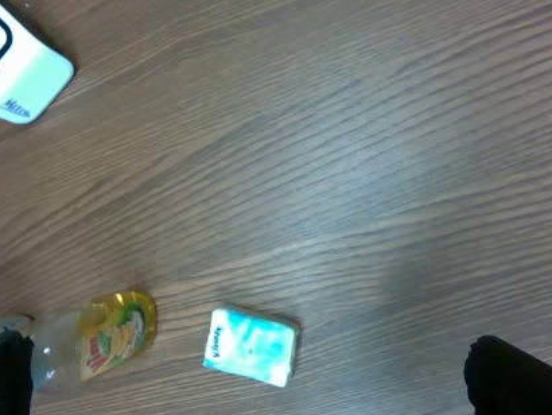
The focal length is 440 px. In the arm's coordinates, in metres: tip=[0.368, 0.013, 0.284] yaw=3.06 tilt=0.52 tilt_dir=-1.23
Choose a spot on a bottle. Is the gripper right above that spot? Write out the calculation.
Bottle: pixel (89, 338)
Where the gripper would land: (340, 252)
Gap right in the picture ≈ -0.178 m
Gap up in the picture ≈ -0.061 m
Picture right, in the arm's axes = (cos(yaw), sin(yaw)) = (cos(3.06), sin(3.06)) = (-0.997, 0.082)
Picture up, in the arm's axes = (-sin(yaw), cos(yaw)) = (-0.082, -0.997)
Move = gap right × picture right + gap up × picture up = -0.178 × (-0.997, 0.082) + (-0.061) × (-0.082, -0.997) = (0.182, 0.046) m
Goal = tip + move = (0.368, 0.013) + (0.182, 0.046) = (0.550, 0.059) m
Distance to move = √(0.182² + 0.046²) = 0.188 m
Lined up (within 0.02 m)? 0.188 ≥ 0.02, so no
